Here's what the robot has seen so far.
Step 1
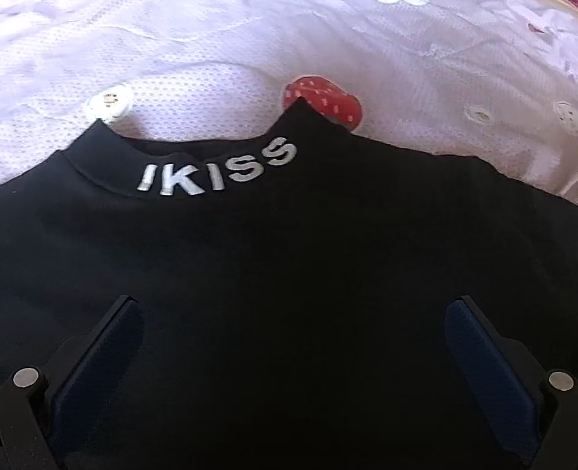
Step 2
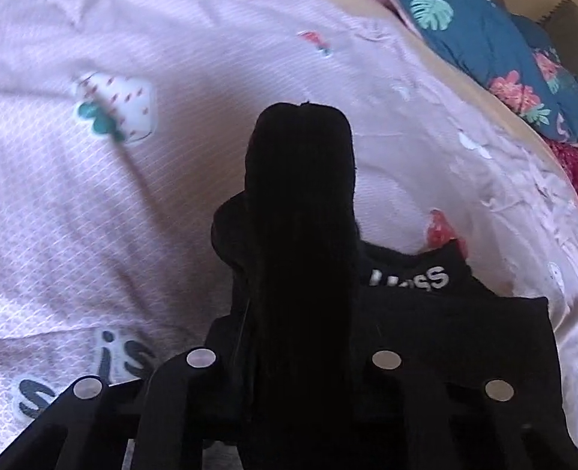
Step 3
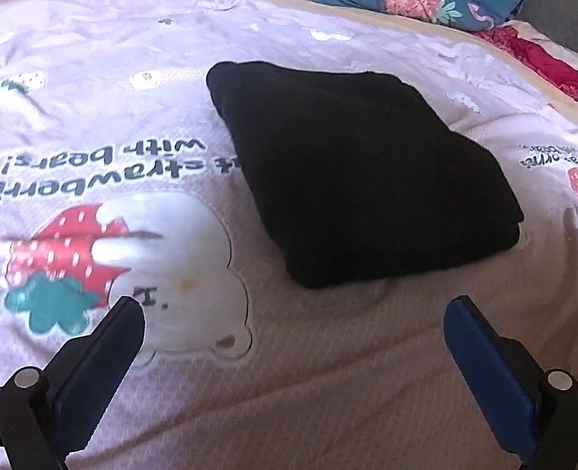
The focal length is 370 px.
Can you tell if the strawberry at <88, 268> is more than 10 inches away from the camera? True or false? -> False
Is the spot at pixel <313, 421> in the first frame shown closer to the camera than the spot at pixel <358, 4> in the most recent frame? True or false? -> True
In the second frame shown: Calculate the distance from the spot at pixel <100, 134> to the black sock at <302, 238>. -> 5.6 inches
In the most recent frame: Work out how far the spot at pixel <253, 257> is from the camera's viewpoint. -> 9.0 inches
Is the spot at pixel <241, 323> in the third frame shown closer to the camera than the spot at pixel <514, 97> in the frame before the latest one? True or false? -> True
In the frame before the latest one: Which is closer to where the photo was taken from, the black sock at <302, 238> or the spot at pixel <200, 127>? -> The black sock at <302, 238>
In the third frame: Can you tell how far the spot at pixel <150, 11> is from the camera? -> 20.9 inches
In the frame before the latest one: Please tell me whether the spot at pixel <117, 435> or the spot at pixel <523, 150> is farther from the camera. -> The spot at pixel <523, 150>
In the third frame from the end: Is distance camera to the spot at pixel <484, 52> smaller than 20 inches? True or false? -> True
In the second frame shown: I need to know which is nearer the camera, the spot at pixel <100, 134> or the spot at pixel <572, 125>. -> The spot at pixel <100, 134>
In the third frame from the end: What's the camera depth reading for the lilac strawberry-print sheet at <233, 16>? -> 11.8 inches
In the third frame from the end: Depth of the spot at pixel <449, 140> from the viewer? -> 10.0 inches
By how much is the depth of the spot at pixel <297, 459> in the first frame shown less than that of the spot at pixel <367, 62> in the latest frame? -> 15.2 inches
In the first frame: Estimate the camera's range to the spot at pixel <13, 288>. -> 5.8 inches
